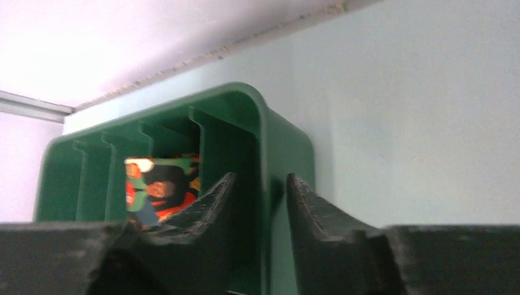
**Question:** How distant is the green divider tray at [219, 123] from the gripper fingertips?
a) 5.5 centimetres b) 3.7 centimetres
**Answer:** a) 5.5 centimetres

